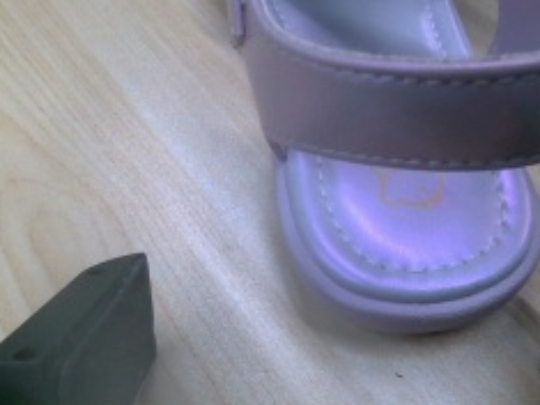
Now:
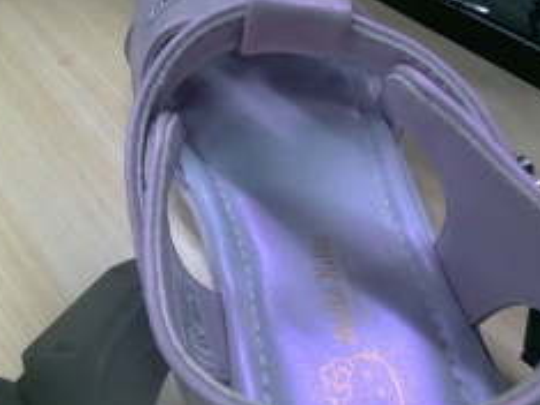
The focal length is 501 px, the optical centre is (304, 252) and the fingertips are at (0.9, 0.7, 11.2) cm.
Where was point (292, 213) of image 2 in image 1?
[347, 33]
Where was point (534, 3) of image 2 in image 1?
out of view
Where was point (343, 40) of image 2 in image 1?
out of view
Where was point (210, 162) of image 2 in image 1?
out of view
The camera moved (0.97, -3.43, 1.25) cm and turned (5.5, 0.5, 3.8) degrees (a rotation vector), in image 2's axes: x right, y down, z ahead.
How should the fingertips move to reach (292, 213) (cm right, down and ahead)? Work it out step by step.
Same point in image 1: (347, 33)
Lens distortion: small
With the camera's turn undone = (347, 33) rotated by (-5.5, -0.5, -3.8) degrees = (329, 86)
Disparity in y = 86 - 213 = -127 px
Pixels from centre = 86 - 252 = -166 px
Depth = (focal length · move down - pixels from centre · move ahead) / disparity = (501 · (-3.43) - (-166) · 1.25) / (-127) = (-1718.43 - (-207.5)) / (-127) = -1510.93 / (-127) = 11.9 cm
Right of the camera = (x - centre x) · depth / focal length = (292 - 304) · 11.9 / 501 = -0.3 cm
Down from the camera = (y - centre y) · depth / focal length = (213 - 252) · 11.9 / 501 = -0.9 cm
From the fingertips = (right, down, depth) - fingertips = (-0.3, -0.9, 11.9) - (0.9, 0.7, 11.2) = (-1.2, -1.6, 0.7) cm
Between the fingers? maybe
